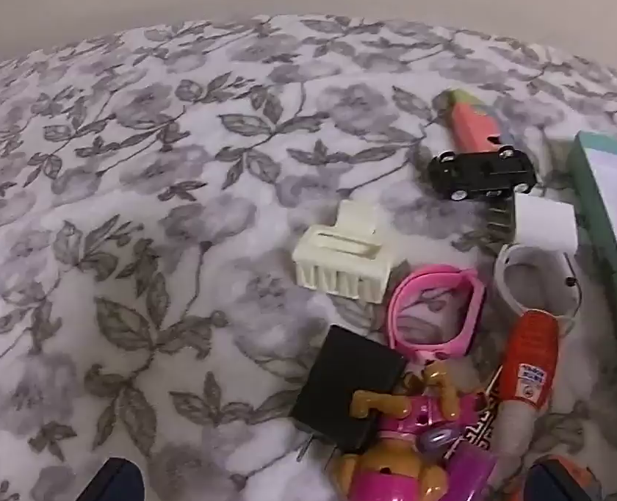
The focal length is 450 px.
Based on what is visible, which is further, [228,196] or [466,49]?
[466,49]

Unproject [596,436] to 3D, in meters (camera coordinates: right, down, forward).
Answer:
(0.158, 0.095, 0.195)

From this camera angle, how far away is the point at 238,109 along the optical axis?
0.386 meters

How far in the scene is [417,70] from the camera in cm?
40.7

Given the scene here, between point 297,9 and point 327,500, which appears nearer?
point 327,500

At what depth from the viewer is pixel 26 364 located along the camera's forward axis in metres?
0.251

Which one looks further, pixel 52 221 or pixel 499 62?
pixel 499 62

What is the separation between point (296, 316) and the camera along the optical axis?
256 millimetres

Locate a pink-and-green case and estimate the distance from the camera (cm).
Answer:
[473,123], 32.5 cm

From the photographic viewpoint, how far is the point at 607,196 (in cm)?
29.7

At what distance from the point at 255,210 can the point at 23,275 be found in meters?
0.186

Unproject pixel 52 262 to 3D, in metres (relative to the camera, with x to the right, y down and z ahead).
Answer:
(-0.191, 0.001, 0.301)

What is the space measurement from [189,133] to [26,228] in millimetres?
160

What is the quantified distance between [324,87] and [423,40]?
0.149 meters

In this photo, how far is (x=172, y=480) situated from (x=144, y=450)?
0.077 ft

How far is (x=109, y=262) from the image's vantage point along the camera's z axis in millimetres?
294

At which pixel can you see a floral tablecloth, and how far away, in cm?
[40, 241], 31.6 cm

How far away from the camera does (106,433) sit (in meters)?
0.221

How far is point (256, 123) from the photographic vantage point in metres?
0.371
